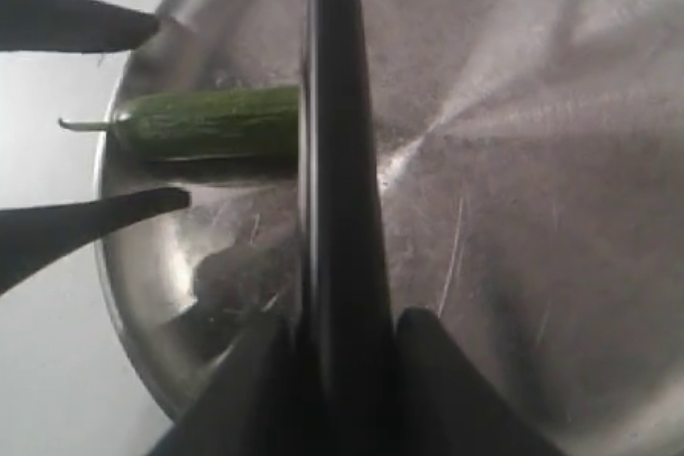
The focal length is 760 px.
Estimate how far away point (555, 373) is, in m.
0.228
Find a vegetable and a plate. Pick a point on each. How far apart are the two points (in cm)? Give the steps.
Vegetable: at (237, 123), depth: about 27.9 cm
Plate: at (595, 33), depth: about 27.0 cm
Difference across the image: about 13.2 cm
Depth difference = 27.9 - 27.0 = 0.9 cm
Straight-line distance = sqrt(difference across the image^2 + depth difference^2) = sqrt(13.2^2 + 0.9^2) = 13.2 cm
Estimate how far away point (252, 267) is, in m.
0.272
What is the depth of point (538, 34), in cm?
27.6
